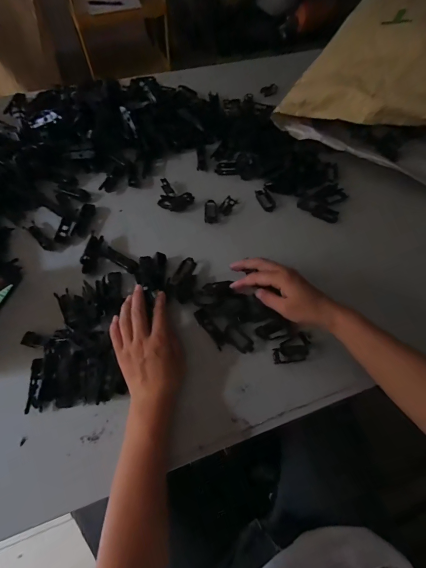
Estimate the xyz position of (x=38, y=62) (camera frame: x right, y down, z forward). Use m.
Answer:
(-0.815, -1.038, 1.375)

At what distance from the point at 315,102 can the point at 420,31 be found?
20.3 cm

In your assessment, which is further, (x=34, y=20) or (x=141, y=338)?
(x=34, y=20)

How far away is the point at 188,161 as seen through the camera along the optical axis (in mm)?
582

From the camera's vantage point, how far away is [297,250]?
53.1cm

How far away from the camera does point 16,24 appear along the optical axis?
1.241 meters

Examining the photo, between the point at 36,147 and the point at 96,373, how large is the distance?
0.424 metres

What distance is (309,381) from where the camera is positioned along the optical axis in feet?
1.357

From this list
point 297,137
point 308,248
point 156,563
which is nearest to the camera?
point 156,563

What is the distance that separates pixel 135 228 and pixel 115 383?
0.256 meters

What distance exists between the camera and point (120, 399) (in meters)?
0.390

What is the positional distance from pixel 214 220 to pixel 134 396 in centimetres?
31.3

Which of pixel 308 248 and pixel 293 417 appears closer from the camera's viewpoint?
pixel 293 417

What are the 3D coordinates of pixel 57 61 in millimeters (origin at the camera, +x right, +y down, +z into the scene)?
(-748, -1069, 1413)

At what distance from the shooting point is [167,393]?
14.35 inches

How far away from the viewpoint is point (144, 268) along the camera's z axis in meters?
0.469

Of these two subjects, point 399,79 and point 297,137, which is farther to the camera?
point 297,137

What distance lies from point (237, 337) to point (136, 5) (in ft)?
5.602

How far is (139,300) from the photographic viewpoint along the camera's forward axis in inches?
15.27

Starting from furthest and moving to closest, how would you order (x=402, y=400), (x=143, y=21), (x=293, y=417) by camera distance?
(x=143, y=21), (x=293, y=417), (x=402, y=400)

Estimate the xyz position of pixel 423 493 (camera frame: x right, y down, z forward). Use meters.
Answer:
(0.312, 0.311, 0.436)

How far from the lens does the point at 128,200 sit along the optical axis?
1.766 ft

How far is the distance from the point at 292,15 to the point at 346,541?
2.194m
